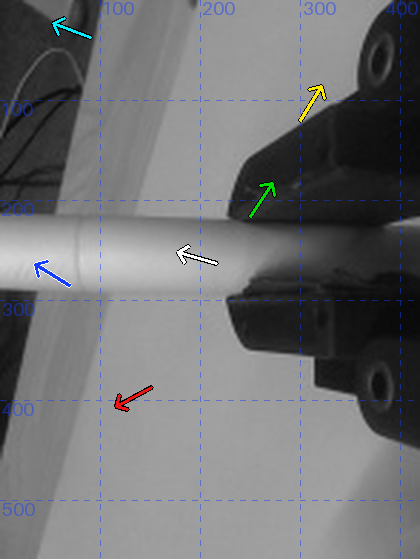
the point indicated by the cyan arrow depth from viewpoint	1.43 metres
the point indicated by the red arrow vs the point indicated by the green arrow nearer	the point indicated by the green arrow
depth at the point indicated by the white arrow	0.09 metres
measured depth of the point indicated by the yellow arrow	0.28 metres
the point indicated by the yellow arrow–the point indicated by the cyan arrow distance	1.31 metres
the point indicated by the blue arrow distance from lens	0.09 metres
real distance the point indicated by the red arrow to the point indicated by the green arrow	0.34 metres
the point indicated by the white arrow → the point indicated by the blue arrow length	0.02 metres
